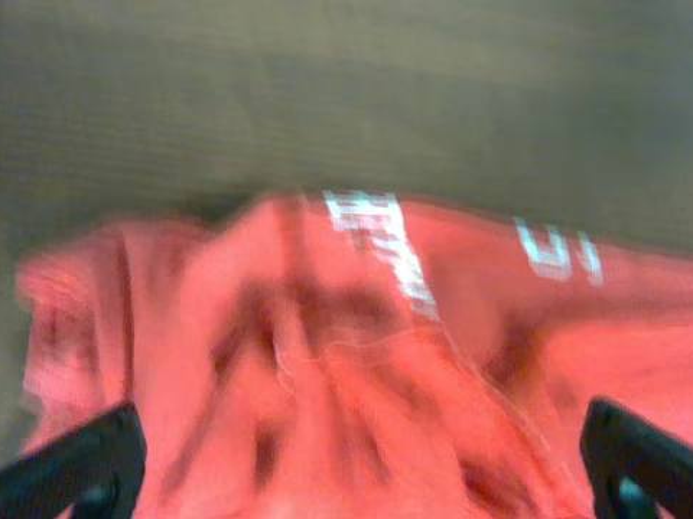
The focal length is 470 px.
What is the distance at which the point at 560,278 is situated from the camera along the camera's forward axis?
0.832ft

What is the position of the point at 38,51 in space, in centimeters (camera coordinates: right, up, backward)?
(-16.2, 11.0, -25.1)

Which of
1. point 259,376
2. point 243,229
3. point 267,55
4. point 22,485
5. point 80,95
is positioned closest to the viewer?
point 22,485

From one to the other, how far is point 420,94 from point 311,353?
0.576 ft

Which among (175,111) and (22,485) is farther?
(175,111)

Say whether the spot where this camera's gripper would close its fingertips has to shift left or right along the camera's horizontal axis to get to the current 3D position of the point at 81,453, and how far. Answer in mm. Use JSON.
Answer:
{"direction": "left", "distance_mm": 46}

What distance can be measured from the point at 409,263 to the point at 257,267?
0.08 metres

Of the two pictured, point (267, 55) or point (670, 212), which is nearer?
point (267, 55)

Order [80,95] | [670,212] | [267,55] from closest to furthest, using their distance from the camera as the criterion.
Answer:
[80,95] < [267,55] < [670,212]

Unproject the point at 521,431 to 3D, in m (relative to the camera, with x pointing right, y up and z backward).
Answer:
(0.082, -0.081, -0.215)

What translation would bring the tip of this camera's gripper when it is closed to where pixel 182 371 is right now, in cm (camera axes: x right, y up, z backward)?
(-6.5, -0.9, -8.5)

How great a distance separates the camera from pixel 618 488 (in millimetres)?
81

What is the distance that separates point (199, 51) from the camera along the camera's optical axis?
0.27 m

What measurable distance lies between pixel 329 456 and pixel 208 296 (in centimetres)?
8.5

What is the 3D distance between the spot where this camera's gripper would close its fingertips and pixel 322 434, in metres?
0.11

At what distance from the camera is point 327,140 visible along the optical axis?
0.27 metres

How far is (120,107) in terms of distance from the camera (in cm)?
25.1

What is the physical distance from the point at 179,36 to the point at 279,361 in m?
0.19

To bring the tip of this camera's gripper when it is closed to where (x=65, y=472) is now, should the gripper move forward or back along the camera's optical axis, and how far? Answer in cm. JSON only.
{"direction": "back", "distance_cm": 2.2}

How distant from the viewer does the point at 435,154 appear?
0.913 ft

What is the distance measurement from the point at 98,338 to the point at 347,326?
10.0cm

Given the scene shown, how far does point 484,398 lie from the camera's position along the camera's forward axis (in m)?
0.22

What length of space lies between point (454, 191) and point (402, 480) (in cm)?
15.9

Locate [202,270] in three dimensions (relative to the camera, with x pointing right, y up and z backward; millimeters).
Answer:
(-62, -5, -206)

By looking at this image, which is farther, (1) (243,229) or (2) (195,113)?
(2) (195,113)

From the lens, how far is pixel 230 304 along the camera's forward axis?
0.21 metres

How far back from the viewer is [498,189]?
0.917 ft
